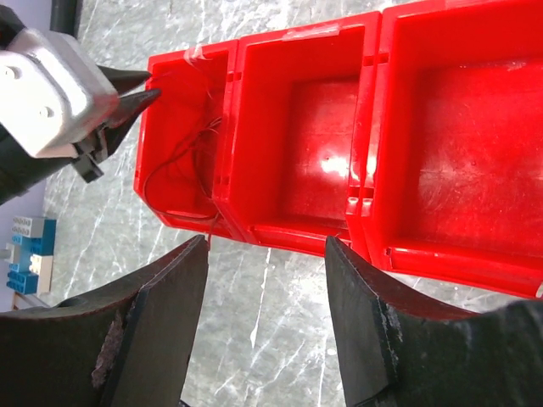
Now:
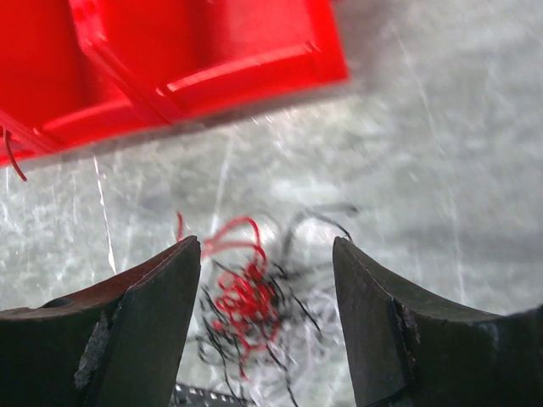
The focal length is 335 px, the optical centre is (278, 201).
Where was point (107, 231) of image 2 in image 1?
[258, 310]
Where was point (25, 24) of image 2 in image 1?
[265, 143]
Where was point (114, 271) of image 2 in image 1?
[253, 346]
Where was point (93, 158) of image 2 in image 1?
[268, 248]
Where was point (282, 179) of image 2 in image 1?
hidden
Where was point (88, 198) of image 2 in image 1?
[250, 278]
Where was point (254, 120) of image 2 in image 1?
[440, 282]
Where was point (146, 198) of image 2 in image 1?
[309, 301]
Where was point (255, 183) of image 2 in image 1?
hidden
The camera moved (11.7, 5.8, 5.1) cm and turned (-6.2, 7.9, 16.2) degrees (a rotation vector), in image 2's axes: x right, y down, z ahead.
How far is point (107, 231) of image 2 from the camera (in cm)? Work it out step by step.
Match in image 1: (258, 310)
Lens distortion: small
Corrected for the turn = (258, 310) rotated by (6.2, -7.9, -16.2) degrees = (239, 280)
Parallax in x = 239 - 107 = 132 px
Pixels from centre = 239 - 278 = -39 px
Depth = (focal length × move right - pixels from centre × move ahead) / parallax = (335 × 11.7 - (-39) × 5.1) / 132 = (3919.5 - (-198.9)) / 132 = 4118.4 / 132 = 31.2 cm
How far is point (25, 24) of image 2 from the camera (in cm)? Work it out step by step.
Match in image 1: (265, 143)
Lens distortion: small
Corrected for the turn = (265, 143) rotated by (6.2, -7.9, -16.2) degrees = (196, 117)
Parallax in x = 196 - 25 = 171 px
Pixels from centre = 196 - 278 = -82 px
Depth = (focal length × move right - pixels from centre × move ahead) / parallax = (335 × 11.7 - (-82) × 5.1) / 171 = (3919.5 - (-418.2)) / 171 = 4337.7 / 171 = 25.4 cm
